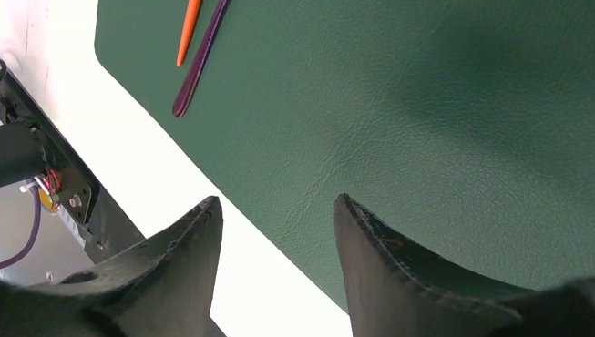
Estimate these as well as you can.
<question>From the camera's point of view, which is nearer: point (346, 50) or point (183, 148)?</question>
<answer>Point (346, 50)</answer>
<question>From the camera's point of view, which is nearer: point (477, 152) or point (589, 42)?</question>
<answer>Point (589, 42)</answer>
<question>From the camera's point of view, which is nearer: point (463, 110) or point (32, 131)?</question>
<answer>Point (463, 110)</answer>
<question>Point (313, 335) — depth in inches? Spell it out.</question>
<answer>Eleven inches</answer>
<question>How distant is point (477, 152) from point (589, 42) in inches? Spell it out.</question>
<answer>Two inches</answer>
<question>Calculate the distance from point (313, 335) to point (346, 50). [inches] Spell it out.</question>
<answer>Eight inches</answer>
<question>So how far is point (183, 148) from point (32, 131) in inches? Spell it out.</question>
<answer>Nine inches</answer>
